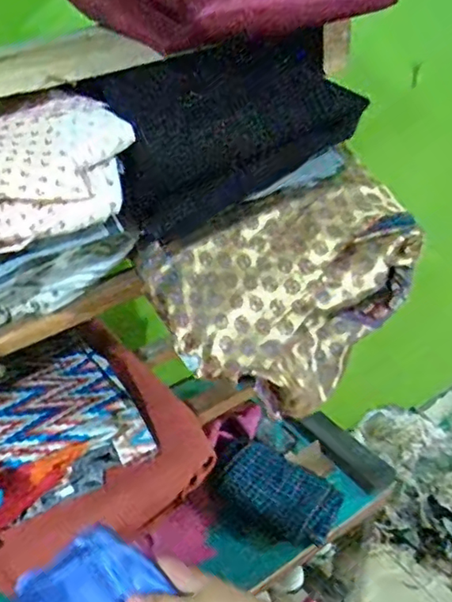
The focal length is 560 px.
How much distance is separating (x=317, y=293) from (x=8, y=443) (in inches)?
14.01

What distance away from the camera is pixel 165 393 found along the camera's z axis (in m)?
0.743

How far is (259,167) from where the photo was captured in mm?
592

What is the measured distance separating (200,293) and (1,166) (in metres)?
0.215

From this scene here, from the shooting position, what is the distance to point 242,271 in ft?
1.845

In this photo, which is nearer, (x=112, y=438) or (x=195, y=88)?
(x=195, y=88)

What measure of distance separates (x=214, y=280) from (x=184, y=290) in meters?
0.032

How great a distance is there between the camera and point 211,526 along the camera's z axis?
0.890m

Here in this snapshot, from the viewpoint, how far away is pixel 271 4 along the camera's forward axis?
56.8 centimetres

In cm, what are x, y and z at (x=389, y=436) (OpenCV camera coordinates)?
(47.0, 39.7, 164.9)

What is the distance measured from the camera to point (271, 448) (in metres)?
0.970

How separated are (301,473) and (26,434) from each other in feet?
1.729

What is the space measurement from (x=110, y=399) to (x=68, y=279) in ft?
0.484

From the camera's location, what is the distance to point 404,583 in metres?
1.338

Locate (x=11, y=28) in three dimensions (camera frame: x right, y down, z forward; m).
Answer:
(-0.320, -0.401, 0.839)

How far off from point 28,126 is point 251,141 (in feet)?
0.734

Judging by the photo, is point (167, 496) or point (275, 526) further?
point (275, 526)

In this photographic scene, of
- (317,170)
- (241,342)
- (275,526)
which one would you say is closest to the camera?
(241,342)

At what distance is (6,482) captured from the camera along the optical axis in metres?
0.555

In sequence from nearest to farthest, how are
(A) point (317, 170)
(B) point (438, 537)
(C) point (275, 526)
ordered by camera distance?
(A) point (317, 170) → (C) point (275, 526) → (B) point (438, 537)

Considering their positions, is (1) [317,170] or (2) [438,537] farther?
(2) [438,537]

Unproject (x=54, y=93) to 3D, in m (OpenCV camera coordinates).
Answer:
(-0.158, -0.188, 0.517)

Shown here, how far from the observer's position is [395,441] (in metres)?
1.636
